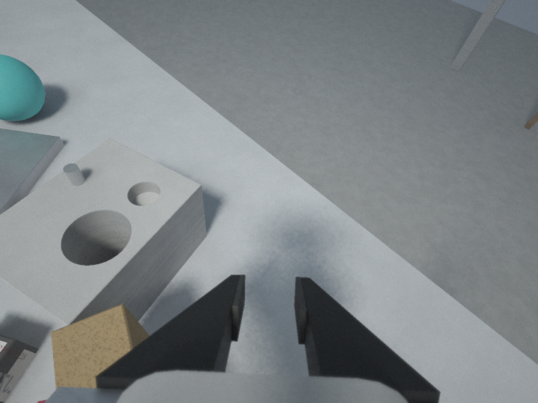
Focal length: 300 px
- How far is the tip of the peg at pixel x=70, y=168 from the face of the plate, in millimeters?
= 13
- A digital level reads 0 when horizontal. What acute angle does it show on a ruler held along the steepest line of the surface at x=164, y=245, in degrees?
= 90
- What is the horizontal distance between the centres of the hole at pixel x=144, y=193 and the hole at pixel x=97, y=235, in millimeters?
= 40
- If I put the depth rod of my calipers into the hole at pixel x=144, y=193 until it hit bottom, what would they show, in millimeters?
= 12
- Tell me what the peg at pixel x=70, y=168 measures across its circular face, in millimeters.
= 9
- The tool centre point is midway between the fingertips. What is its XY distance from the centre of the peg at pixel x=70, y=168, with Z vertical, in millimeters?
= 155
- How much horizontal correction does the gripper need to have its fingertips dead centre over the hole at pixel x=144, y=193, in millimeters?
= 115
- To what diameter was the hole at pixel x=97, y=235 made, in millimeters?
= 39
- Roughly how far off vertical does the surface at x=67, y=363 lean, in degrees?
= 90
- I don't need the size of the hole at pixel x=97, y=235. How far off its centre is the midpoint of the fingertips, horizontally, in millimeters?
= 111
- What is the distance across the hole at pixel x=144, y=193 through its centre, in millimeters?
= 22
